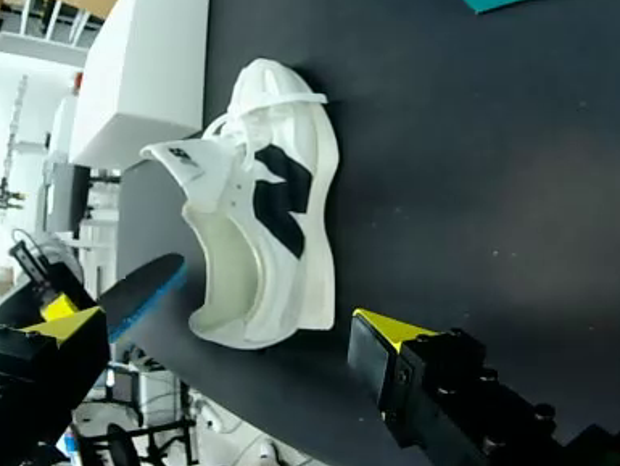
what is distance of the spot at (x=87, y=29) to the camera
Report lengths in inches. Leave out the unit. 134.6
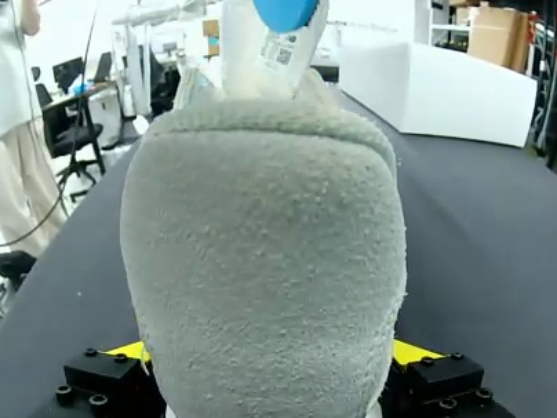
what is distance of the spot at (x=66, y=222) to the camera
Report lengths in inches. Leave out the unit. 9.0
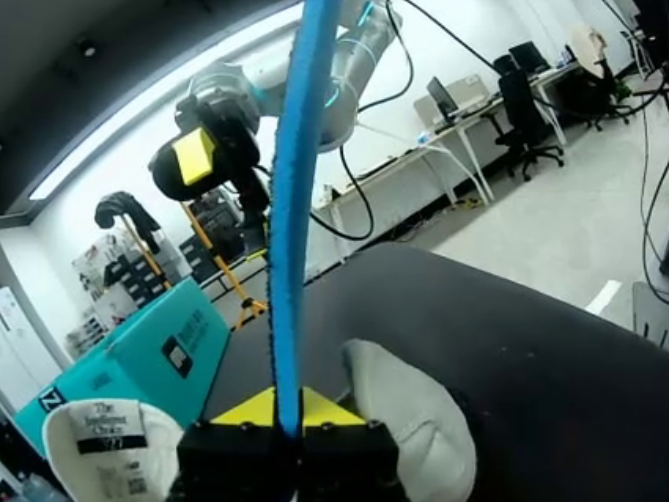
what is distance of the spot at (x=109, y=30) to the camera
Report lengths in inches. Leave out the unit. 84.8
